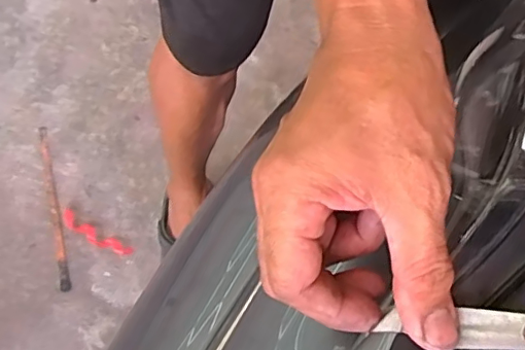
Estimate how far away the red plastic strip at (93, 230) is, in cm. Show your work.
Edge pixels: (62, 212), (128, 255)
Physical span ≈ 13.2 cm
Span in pixels = sqrt((128 - 62)^2 + (255 - 212)^2) = 79 px
Focal length ≈ 570 px
Distance = focal length * physical span / span in pixels = 570 * 13.2 / 79 = 95.2 cm
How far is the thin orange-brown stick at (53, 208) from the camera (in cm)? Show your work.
Edge pixels: (43, 127), (66, 293)
Physical span ≈ 28.4 cm
Span in pixels = sqrt((66 - 43)^2 + (293 - 127)^2) = 168 px
Distance = focal length * physical span / span in pixels = 570 * 28.4 / 168 = 96.4 cm
